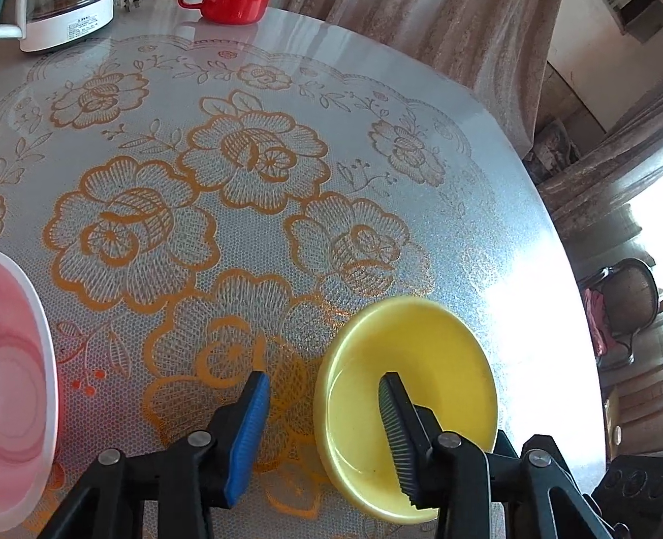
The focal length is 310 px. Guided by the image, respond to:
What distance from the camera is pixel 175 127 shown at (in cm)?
19.7

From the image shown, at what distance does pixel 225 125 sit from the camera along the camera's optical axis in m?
0.216

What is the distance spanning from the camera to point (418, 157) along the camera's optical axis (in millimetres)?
305

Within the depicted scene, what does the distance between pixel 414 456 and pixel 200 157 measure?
0.211 metres

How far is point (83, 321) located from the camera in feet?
0.397

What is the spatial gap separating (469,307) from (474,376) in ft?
0.281

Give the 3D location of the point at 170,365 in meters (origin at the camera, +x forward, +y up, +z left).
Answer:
(0.133, -0.045, 0.079)

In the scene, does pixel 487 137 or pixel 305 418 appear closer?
pixel 305 418

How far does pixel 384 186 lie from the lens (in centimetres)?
25.7

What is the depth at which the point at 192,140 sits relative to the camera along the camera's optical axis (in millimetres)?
198

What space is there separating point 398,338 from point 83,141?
0.839 feet

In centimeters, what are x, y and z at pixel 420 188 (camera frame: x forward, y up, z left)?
(27.9, 7.7, -8.3)

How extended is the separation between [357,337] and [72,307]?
0.151 meters

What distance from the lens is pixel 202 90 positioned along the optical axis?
0.743ft

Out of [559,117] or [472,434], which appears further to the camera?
[559,117]

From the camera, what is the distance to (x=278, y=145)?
228 mm

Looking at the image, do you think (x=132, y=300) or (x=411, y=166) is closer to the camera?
(x=132, y=300)

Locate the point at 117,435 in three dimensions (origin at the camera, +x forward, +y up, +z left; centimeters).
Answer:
(10.6, -7.6, 10.1)

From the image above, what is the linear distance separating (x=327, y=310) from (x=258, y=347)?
48 millimetres

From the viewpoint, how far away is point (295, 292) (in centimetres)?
17.9

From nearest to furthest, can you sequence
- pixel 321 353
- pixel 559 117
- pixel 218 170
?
pixel 321 353 < pixel 218 170 < pixel 559 117

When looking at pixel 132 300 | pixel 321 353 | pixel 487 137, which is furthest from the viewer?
pixel 487 137

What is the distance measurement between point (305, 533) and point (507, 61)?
181.7 cm
